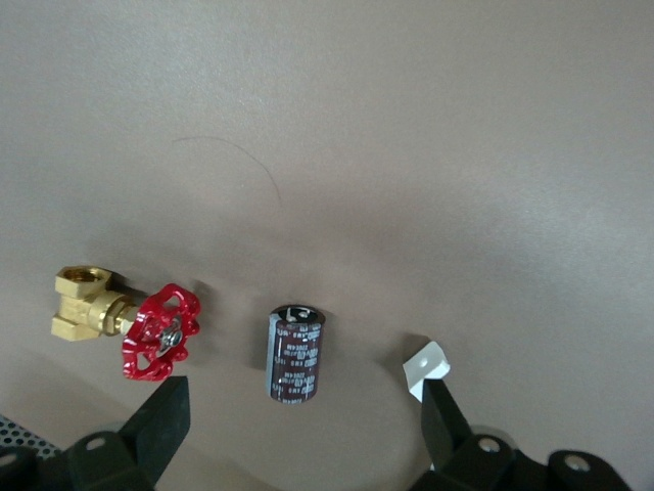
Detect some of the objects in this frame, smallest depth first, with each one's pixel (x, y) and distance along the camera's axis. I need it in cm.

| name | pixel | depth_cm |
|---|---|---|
| brass gate valve | [155, 332] | 18.8 |
| brown cylindrical capacitor | [295, 331] | 20.3 |
| white plastic part | [430, 362] | 21.9 |

